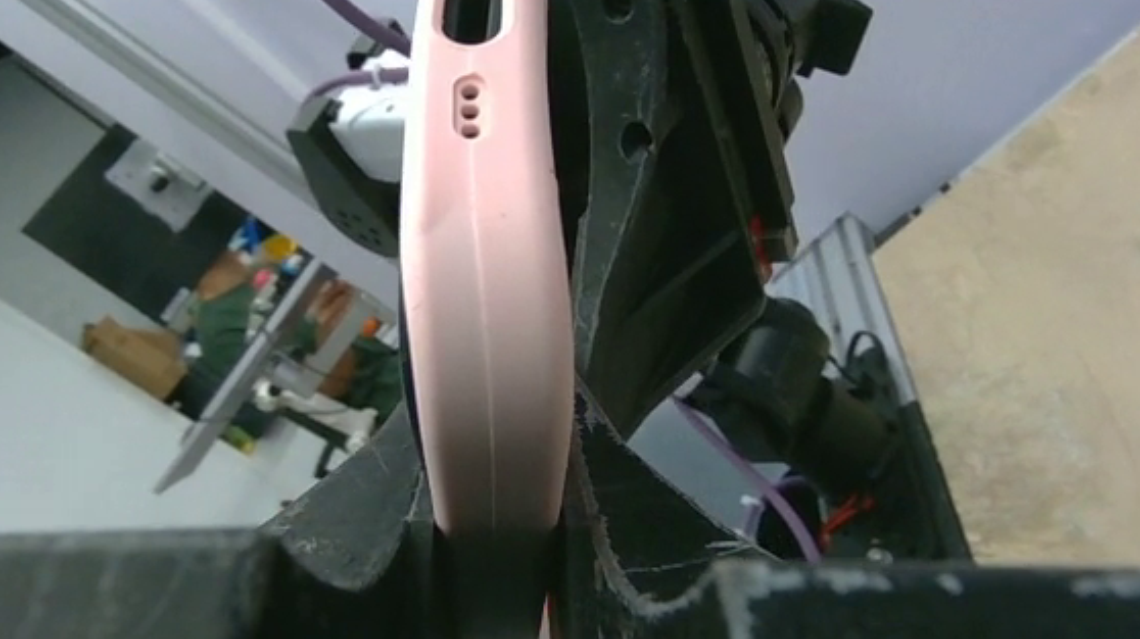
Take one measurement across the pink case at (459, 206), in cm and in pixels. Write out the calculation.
Actual size ≈ 1.3 cm
Edges: (401, 210), (556, 201)
Size in the image = √((556 - 401)² + (210 - 201)²) = 155 px
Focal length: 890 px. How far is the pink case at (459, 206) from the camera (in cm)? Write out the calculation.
Depth = focal length · actual size / size in the image = 890 · 1.3 / 155 = 7.5 cm
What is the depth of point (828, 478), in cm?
56.8
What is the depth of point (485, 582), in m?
0.09
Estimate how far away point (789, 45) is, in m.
0.28
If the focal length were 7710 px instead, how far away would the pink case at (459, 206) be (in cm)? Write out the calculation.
Depth = focal length · actual size / size in the image = 7710 · 1.3 / 155 = 64.7 cm
